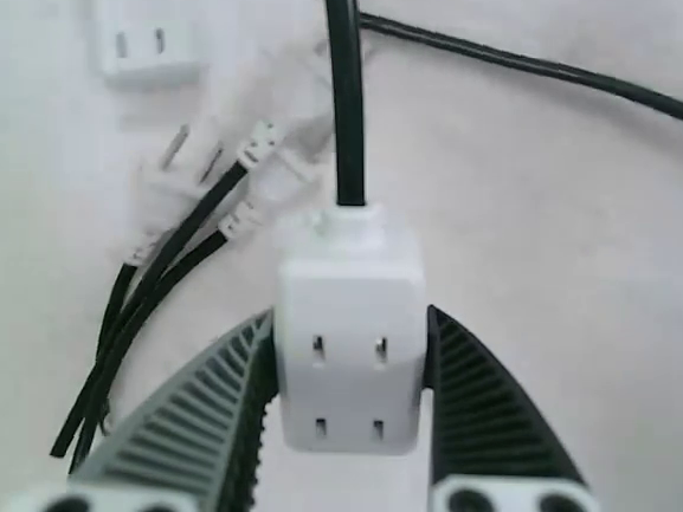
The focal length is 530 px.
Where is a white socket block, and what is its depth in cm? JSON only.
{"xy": [350, 305], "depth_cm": 10.7}
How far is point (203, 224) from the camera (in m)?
0.189
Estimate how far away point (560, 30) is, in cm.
17.0
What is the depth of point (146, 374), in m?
0.205
